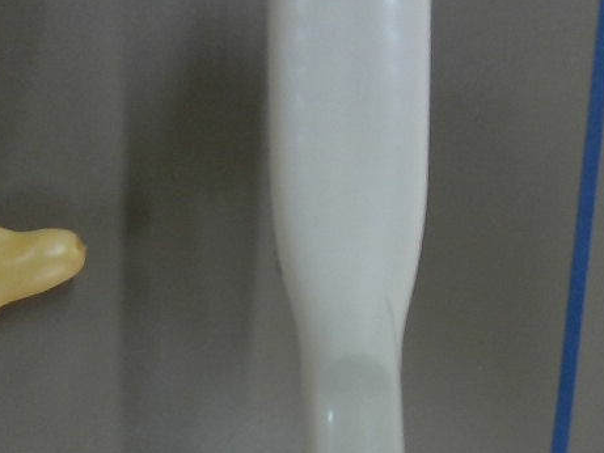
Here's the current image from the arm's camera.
When you look at this picture and think about how far things are from the camera, which would you say is nearer, pixel <529, 67> or pixel <91, 152>? Pixel <91, 152>.
What depth would a depth sensor at the camera report for pixel <264, 132>? Answer in m. Approx. 0.263 meters.
the depth at pixel <505, 128>? Answer in m. Approx. 0.297 meters.
Pixel <226, 289> — depth? Answer in m. Approx. 0.263 meters.
